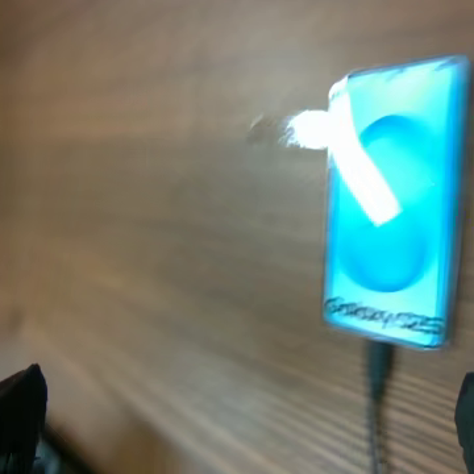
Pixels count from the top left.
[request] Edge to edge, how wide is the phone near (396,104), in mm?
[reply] 72
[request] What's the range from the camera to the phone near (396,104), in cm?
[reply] 22
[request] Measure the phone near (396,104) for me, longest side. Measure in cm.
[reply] 15
